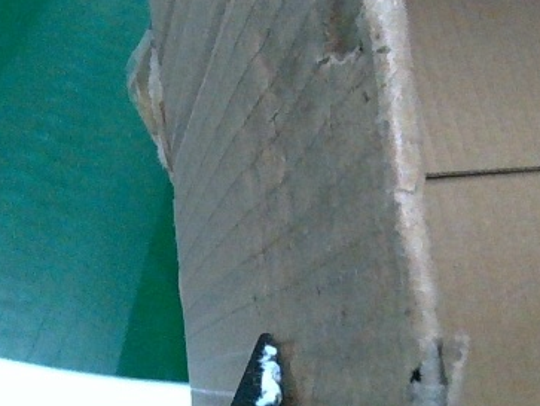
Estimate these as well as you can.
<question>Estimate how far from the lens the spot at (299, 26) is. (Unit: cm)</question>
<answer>around 8.2 cm</answer>
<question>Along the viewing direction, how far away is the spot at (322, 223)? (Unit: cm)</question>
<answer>around 8.0 cm</answer>
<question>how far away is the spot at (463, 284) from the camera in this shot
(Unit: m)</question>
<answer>around 0.271 m</answer>
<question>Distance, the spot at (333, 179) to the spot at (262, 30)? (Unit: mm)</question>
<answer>around 35 mm</answer>
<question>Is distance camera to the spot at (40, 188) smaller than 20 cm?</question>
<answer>nope</answer>
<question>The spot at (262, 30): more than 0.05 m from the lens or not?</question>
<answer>yep</answer>
